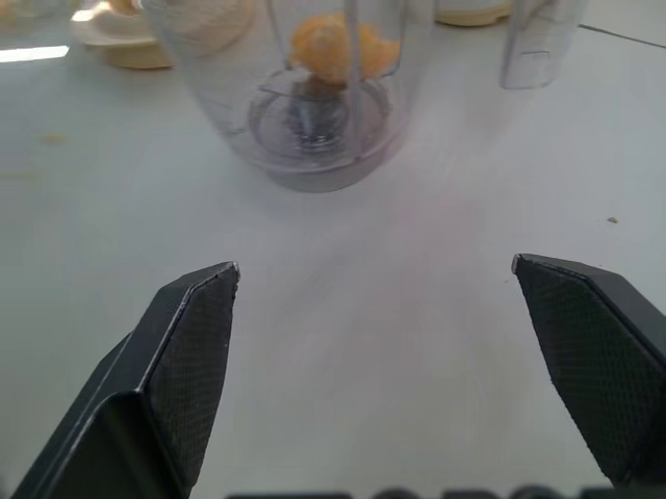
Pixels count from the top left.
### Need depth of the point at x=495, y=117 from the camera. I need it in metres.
Approx. 0.223 meters.

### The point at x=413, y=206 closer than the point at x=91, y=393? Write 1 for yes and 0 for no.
0

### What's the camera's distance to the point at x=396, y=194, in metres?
Approx. 0.201 meters.

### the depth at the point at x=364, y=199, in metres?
Approx. 0.201 meters.

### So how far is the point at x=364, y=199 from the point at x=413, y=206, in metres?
Approx. 0.024 meters.

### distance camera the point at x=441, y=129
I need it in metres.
Approx. 0.222 meters.

